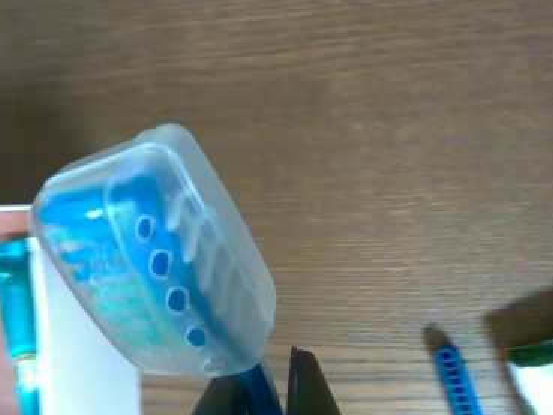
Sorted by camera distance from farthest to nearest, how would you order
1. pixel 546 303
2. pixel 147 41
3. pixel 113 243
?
pixel 147 41
pixel 546 303
pixel 113 243

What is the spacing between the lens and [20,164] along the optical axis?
10.63 inches

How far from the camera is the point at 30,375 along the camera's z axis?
24.7cm

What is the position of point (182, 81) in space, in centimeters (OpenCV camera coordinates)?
(-5.2, -6.8, 26.1)

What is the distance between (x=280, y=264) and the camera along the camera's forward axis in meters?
0.255

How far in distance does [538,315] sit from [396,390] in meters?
0.078

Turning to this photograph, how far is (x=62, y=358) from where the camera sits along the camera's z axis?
0.609ft

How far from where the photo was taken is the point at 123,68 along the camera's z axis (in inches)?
10.40

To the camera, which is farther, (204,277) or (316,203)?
(316,203)

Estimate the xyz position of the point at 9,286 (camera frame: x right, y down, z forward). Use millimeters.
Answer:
(-147, 44, 258)

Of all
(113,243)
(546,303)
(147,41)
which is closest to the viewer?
(113,243)

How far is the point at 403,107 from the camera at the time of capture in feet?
0.818

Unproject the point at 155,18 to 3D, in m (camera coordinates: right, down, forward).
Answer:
(-0.067, -0.104, 0.263)

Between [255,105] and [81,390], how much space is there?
16.0 cm

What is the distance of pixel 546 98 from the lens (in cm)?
24.3

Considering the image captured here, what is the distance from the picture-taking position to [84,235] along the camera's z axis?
2.50 inches

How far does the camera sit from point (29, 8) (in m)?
0.270

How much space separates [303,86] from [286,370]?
0.149 m

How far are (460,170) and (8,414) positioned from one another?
0.283 meters

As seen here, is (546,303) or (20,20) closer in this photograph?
(546,303)

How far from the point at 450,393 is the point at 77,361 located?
0.576 ft

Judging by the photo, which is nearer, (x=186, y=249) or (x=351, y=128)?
(x=186, y=249)

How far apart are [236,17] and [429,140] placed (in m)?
0.120
